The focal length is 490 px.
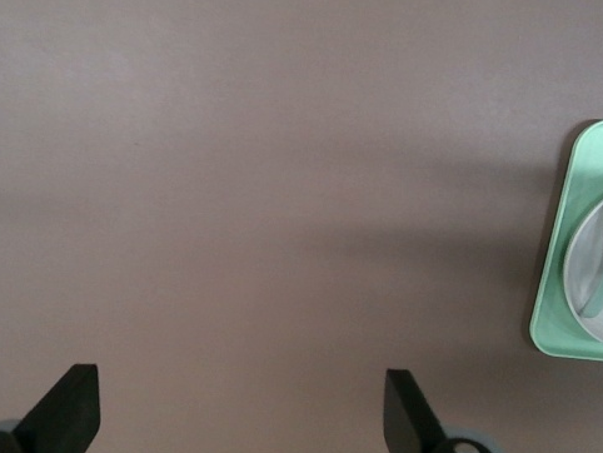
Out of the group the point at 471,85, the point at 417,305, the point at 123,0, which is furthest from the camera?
the point at 417,305

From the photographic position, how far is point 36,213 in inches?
19.72

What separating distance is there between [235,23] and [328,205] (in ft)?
0.68

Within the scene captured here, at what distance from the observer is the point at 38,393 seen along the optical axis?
548 mm

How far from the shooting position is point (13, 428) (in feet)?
0.37

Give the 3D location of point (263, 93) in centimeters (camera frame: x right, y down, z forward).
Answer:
(-3.9, -13.6, 49.0)

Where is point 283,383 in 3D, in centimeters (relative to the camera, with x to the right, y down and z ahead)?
(-2.1, 18.1, 56.5)

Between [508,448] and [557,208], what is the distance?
0.30 meters

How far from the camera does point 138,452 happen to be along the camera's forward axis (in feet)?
1.88

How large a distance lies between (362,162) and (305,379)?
25.7 cm

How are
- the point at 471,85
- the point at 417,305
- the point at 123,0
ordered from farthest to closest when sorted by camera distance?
1. the point at 417,305
2. the point at 471,85
3. the point at 123,0

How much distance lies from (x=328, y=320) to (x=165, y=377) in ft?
0.65

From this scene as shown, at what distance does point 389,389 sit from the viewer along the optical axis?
0.481 feet

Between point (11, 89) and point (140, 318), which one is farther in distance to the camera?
point (140, 318)

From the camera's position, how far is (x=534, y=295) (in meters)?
0.56

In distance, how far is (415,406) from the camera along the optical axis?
0.13m

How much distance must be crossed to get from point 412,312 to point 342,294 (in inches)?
3.25

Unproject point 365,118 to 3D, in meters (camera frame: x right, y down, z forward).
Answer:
(0.066, -0.112, 0.503)

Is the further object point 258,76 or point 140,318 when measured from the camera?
point 140,318

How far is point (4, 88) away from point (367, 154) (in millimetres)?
379

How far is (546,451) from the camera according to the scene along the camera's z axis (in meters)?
0.61

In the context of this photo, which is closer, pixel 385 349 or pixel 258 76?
pixel 258 76

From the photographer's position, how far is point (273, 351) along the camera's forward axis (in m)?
0.56
